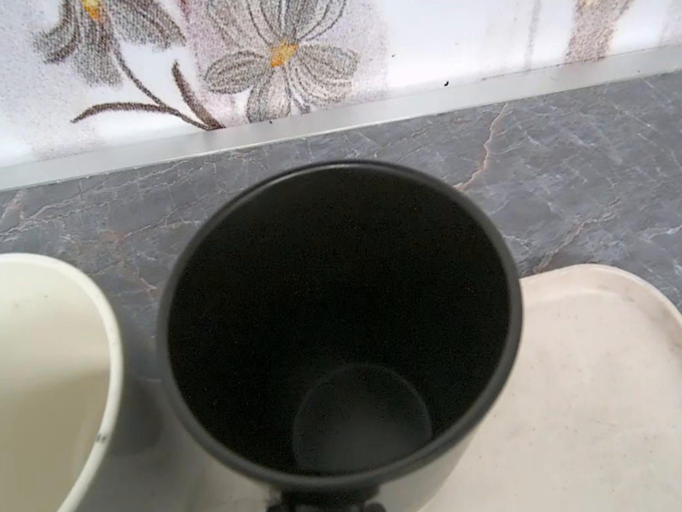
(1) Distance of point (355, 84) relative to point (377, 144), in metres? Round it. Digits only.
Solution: 0.07
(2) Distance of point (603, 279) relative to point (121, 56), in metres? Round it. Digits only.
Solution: 0.28
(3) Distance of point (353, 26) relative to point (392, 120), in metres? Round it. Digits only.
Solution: 0.06
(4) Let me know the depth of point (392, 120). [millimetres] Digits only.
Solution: 273
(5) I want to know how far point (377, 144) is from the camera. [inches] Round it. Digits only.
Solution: 10
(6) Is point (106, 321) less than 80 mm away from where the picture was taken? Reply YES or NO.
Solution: NO
